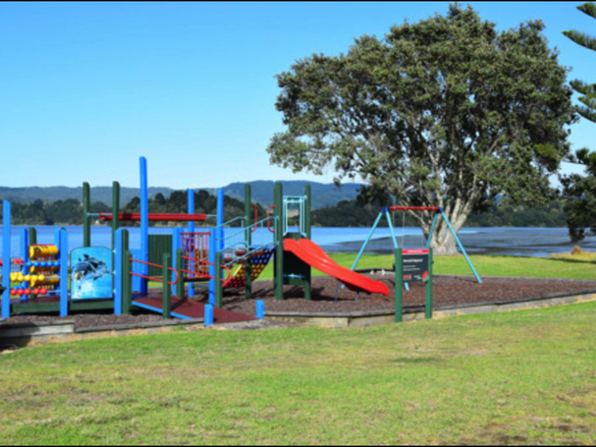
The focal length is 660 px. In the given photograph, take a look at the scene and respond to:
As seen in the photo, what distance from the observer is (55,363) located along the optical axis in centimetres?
899

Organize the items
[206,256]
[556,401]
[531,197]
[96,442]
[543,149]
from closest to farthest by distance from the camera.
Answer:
[96,442], [556,401], [543,149], [206,256], [531,197]

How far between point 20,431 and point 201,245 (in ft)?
38.6

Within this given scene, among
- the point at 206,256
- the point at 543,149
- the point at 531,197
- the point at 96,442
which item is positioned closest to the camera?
the point at 96,442

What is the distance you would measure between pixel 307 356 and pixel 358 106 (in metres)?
30.8

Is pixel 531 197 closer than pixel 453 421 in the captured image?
No

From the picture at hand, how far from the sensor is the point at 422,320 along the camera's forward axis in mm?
14014

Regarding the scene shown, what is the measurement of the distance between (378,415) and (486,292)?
1407cm

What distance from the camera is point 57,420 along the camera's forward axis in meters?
5.86

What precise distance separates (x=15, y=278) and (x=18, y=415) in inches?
356

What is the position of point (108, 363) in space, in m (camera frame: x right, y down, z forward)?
(-2.53, 1.87, 8.84)

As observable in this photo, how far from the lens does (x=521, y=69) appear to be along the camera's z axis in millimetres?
35424

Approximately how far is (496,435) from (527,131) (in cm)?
3407

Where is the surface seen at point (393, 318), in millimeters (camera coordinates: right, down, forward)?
(2076, 2076, 14422)

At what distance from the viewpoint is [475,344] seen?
10.2 meters

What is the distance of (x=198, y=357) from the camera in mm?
9544

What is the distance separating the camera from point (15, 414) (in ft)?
20.0

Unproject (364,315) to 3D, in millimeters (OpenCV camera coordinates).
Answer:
(1394, 1927, 13815)

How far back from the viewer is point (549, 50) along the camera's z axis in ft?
123

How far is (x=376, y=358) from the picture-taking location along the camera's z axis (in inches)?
363

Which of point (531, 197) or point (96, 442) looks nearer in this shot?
point (96, 442)

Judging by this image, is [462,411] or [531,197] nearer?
[462,411]

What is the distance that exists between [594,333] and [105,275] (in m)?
10.2
